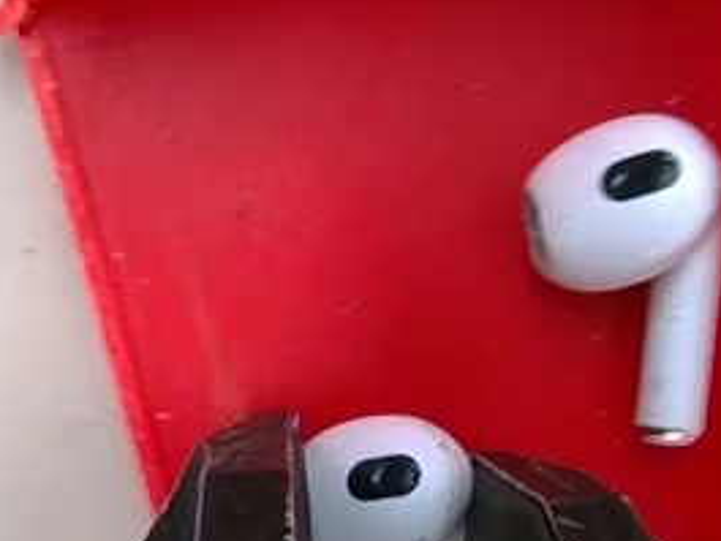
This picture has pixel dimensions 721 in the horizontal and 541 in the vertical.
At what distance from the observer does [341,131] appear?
0.113m

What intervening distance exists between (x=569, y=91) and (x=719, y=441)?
0.134 ft

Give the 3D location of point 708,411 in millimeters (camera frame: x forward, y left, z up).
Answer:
(117, -38, -15)

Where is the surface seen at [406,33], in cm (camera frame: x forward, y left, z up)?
(11.3, -0.5, 2.4)

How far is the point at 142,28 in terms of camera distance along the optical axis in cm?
11.1

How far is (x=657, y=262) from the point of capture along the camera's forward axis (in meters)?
0.108

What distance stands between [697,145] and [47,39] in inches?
2.55

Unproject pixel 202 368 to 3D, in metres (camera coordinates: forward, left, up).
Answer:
(0.112, 0.017, -0.010)

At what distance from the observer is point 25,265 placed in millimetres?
108

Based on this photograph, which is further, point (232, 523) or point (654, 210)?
point (654, 210)

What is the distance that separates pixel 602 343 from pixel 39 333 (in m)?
0.059

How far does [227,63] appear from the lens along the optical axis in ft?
0.367

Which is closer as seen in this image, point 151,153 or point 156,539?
point 156,539

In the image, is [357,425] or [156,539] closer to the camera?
[156,539]

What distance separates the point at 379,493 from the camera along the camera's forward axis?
0.095 meters

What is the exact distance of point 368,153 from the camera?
113 millimetres

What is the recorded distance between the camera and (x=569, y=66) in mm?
115

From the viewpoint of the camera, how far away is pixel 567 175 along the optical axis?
10.7 centimetres

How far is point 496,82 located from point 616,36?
0.043ft
